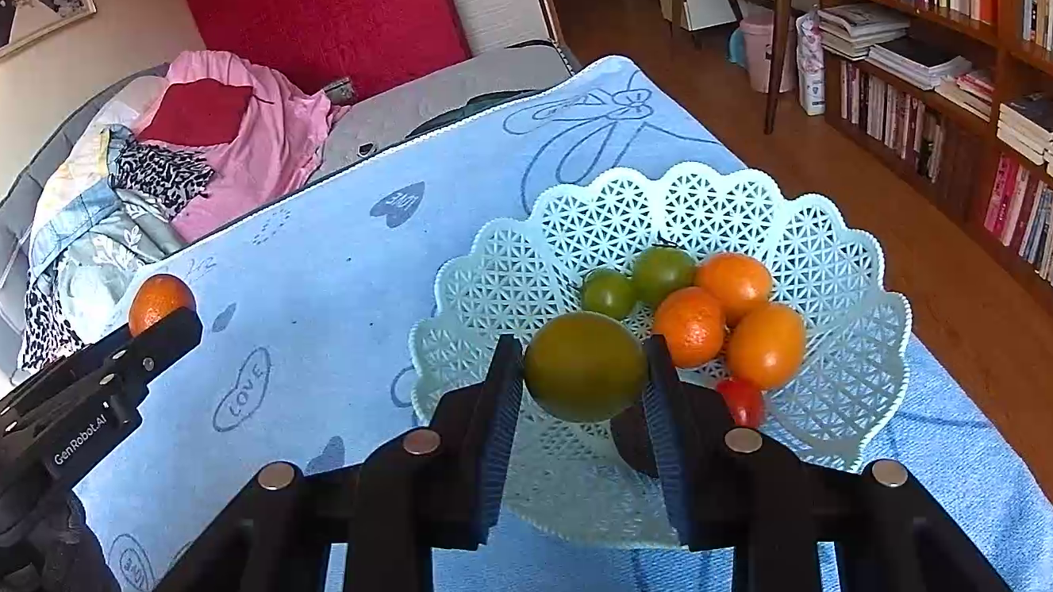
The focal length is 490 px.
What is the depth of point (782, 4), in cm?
146.4
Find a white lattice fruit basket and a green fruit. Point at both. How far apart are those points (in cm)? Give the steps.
White lattice fruit basket: pixel (572, 483), depth ≈ 17.3 cm
Green fruit: pixel (585, 365), depth ≈ 10.9 cm
Offset in the image plane ≈ 6.9 cm
Depth offset = 17.3 - 10.9 = 6.4 cm
Straight-line distance = √(offset in the image plane² + depth offset²) = √(6.9² + 6.4²) = 9.4 cm
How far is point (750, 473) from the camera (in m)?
0.068
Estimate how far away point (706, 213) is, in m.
0.278
